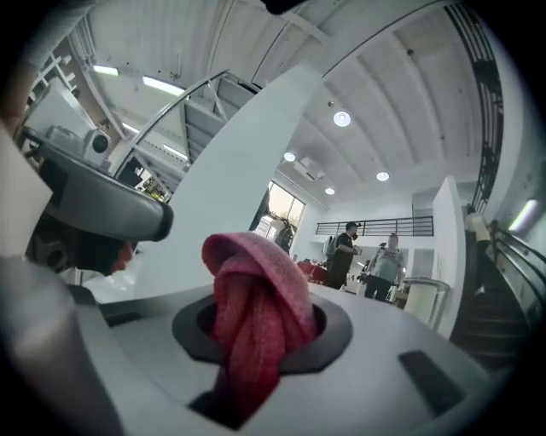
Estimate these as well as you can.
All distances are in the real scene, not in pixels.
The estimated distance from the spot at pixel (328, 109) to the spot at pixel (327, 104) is 0.7 feet.
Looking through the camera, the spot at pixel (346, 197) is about 22.5 feet away.
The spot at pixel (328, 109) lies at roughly 11.9 feet from the camera.
